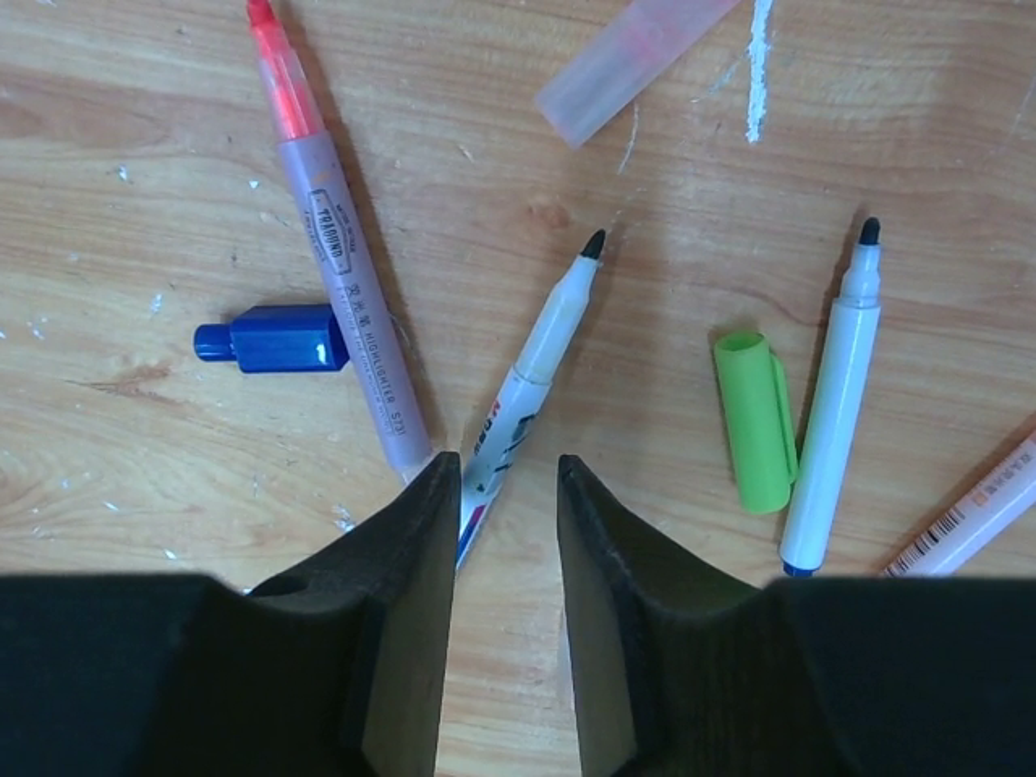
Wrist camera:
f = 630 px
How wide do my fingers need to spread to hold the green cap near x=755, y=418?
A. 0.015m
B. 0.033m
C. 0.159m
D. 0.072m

A

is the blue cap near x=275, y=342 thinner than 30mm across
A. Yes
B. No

A

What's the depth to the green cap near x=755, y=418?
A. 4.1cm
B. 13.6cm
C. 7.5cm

B

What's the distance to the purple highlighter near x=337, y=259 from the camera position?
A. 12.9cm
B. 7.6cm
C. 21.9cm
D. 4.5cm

A

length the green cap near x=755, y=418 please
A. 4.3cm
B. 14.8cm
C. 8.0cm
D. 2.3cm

A

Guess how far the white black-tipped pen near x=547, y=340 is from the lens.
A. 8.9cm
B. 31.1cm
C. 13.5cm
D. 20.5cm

C

